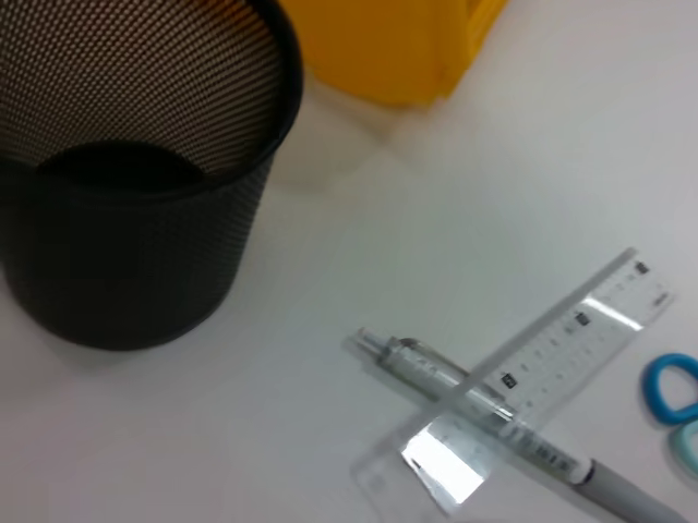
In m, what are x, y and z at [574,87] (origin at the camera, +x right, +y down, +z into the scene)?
(0.119, -0.091, 0.345)

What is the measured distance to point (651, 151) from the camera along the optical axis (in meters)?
0.339

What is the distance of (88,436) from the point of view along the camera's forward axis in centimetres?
21.2

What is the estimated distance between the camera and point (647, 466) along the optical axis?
26.1cm

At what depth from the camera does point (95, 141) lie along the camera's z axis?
245 mm

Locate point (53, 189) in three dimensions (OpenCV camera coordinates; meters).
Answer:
(-0.058, -0.015, 0.135)

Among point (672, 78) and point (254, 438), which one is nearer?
point (254, 438)

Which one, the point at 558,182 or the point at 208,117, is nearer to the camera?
the point at 208,117

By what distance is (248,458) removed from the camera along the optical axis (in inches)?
8.73

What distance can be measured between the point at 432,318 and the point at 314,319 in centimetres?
4.8

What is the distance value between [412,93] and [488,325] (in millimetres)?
100

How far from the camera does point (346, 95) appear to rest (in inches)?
11.88

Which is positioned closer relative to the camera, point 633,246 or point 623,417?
point 623,417

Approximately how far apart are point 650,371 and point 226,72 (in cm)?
20.7

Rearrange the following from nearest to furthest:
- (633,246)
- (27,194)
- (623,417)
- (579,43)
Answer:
1. (27,194)
2. (623,417)
3. (633,246)
4. (579,43)

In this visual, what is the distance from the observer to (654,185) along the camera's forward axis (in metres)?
0.330

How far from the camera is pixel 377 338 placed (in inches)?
9.93

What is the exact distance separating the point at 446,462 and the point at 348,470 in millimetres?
37

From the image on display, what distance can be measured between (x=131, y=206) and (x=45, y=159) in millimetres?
118

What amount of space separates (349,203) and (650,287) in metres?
0.141

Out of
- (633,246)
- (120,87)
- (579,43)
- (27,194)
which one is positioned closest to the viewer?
(27,194)

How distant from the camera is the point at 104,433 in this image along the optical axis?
21.3 centimetres

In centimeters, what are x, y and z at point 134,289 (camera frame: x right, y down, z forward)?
(-5.7, 0.7, 18.4)
